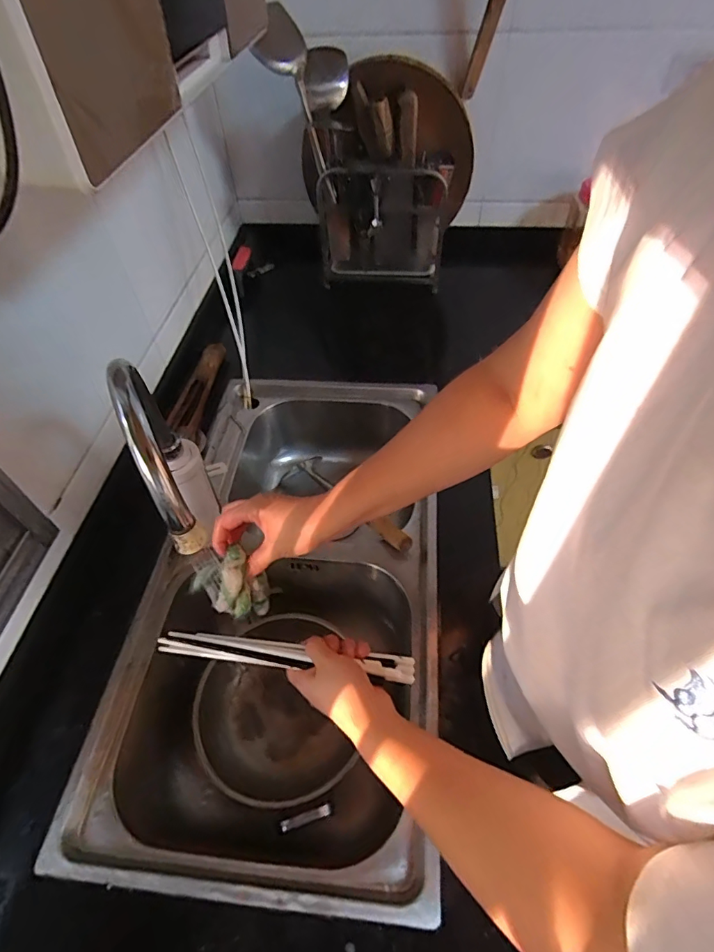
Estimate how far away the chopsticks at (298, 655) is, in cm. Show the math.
Edge pixels: (158, 638), (414, 671)
Actual size ≈ 27.1 cm
Size in the image = √((414 − 158)² + (671 − 638)²) = 258 px
Focal length ≈ 480 px
Distance from the camera = focal length × actual size ÷ size in the image = 480 × 27.1 ÷ 258 = 50.4 cm
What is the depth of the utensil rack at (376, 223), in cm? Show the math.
Edge pixels: (318, 224), (446, 225)
Actual size ≈ 26.4 cm
Size in the image = √((446 − 318)² + (225 − 224)²) = 128 px
Distance from the camera = focal length × actual size ÷ size in the image = 480 × 26.4 ÷ 128 = 99.0 cm
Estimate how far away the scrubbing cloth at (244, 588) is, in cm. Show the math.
Edge pixels: (238, 544), (238, 620)
Actual size ≈ 7.8 cm
Size in the image = 620 − 544 = 76 px
Distance from the camera = focal length × actual size ÷ size in the image = 480 × 7.8 ÷ 76 = 49.3 cm
